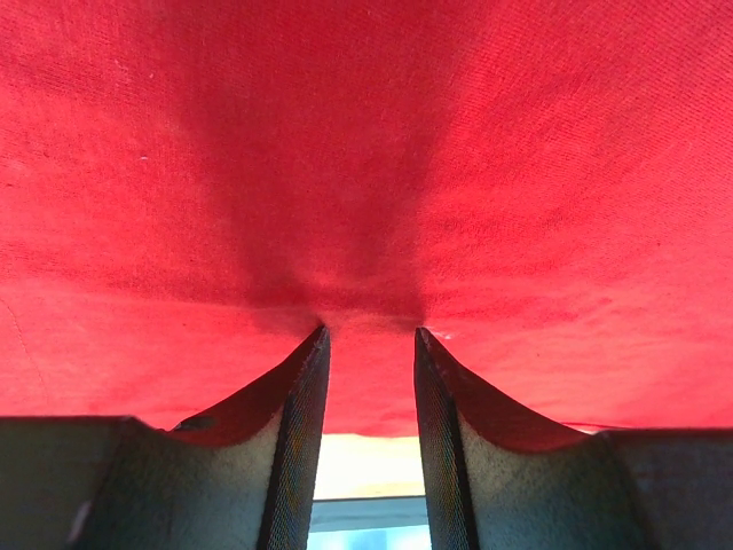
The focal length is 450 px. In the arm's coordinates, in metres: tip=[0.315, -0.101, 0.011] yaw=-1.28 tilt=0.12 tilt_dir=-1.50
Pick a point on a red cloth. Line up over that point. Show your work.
Red cloth: pixel (499, 174)
Going straight down, the gripper lands at: (370, 338)
Gap right in the picture: about 0.027 m
Gap up in the picture: about 0.067 m
Picture right, in the arm's axes = (cos(yaw), sin(yaw)) = (cos(-1.28), sin(-1.28)) = (0.287, -0.958)
Picture up, in the arm's axes = (-sin(yaw), cos(yaw)) = (0.958, 0.287)
Move = gap right * picture right + gap up * picture up = 0.027 * (0.287, -0.958) + 0.067 * (0.958, 0.287) = (0.072, -0.007) m
New position = tip + move = (0.315, -0.101) + (0.072, -0.007) = (0.387, -0.108) m
Length of the move = sqrt(0.072^2 + (-0.007)^2) = 0.072 m
Lined up already (within 0.02 m)? 0.072 >= 0.02, so no
